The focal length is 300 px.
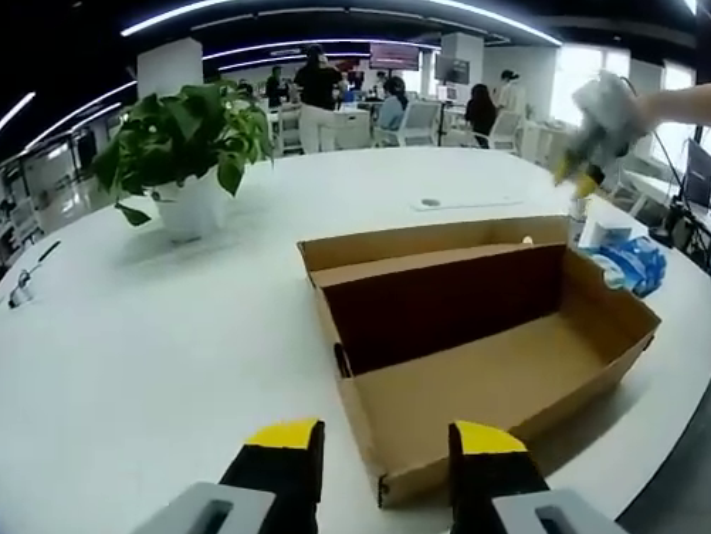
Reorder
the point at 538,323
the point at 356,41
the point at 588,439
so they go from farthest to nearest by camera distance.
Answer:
the point at 356,41, the point at 538,323, the point at 588,439

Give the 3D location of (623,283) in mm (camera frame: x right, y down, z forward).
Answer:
(393, 17, 309)

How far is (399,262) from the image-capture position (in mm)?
382

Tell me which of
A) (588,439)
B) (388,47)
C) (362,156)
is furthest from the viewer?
(388,47)

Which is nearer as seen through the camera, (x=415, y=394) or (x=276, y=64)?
(x=415, y=394)

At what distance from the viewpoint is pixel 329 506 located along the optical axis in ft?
0.543

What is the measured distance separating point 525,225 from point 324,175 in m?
0.573

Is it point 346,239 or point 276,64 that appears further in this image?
point 276,64

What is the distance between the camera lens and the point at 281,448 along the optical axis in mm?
79

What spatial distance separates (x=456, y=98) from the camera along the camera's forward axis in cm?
331.8

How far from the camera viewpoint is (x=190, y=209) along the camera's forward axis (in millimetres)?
483

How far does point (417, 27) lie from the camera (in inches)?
178.23

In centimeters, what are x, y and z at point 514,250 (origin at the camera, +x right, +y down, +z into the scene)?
(16.1, -1.8, 27.4)

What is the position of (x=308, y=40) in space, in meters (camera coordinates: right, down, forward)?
(-1.091, -4.615, 4.769)

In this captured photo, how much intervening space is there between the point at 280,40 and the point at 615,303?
6.602m

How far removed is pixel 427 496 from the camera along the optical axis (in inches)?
6.58

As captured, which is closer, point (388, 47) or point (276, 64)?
point (388, 47)

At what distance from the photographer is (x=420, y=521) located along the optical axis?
150mm

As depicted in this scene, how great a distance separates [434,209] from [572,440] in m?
0.486

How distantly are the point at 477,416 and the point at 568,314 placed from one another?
0.631 ft

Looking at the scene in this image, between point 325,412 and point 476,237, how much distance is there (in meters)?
0.337

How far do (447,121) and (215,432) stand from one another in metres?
4.077

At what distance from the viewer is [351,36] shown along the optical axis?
4.837 metres
